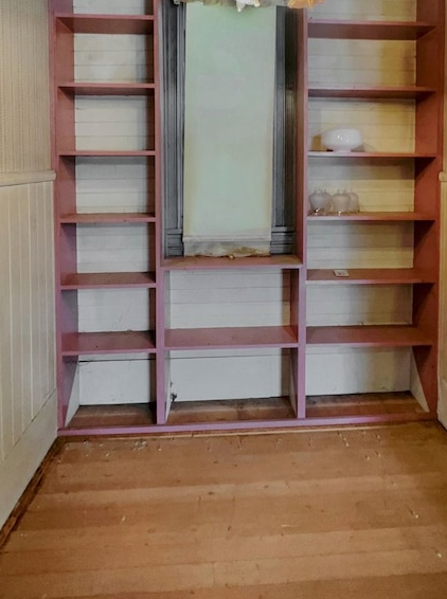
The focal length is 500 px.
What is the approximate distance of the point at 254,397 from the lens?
2.96 metres

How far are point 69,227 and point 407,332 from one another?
1907 mm

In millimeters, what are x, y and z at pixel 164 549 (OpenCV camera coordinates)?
(-204, 874, 1857)

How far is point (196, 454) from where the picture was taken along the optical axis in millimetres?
2456

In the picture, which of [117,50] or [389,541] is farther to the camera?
[117,50]

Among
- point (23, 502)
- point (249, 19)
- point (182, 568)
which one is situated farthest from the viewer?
point (249, 19)

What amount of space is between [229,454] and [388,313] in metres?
1.22

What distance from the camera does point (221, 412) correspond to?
2825 mm

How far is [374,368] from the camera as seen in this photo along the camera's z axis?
2.96m

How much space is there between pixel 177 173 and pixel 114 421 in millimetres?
1352

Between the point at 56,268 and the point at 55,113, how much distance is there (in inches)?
29.3

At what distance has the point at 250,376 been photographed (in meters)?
2.95

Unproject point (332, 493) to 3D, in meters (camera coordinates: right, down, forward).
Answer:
(0.45, 0.80, 2.14)

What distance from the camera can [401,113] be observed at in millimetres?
2725

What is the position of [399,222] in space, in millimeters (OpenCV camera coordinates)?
(1005, -441, 2812)

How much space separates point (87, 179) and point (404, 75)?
1.84 metres

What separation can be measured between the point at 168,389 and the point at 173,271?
26.0 inches

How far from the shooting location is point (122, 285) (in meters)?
2.50

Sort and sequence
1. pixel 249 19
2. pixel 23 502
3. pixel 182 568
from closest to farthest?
pixel 182 568, pixel 23 502, pixel 249 19

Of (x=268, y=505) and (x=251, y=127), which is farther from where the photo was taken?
(x=251, y=127)

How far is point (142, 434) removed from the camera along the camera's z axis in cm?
264

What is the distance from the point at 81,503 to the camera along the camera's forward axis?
211cm
